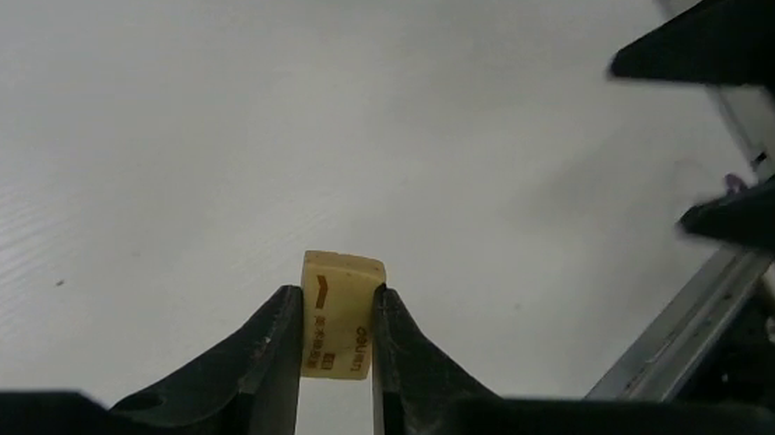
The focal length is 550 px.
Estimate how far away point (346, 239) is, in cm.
37.6
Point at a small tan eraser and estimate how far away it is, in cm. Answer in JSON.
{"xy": [340, 283], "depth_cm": 14.0}
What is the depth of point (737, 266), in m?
0.54
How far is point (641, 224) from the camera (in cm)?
50.2
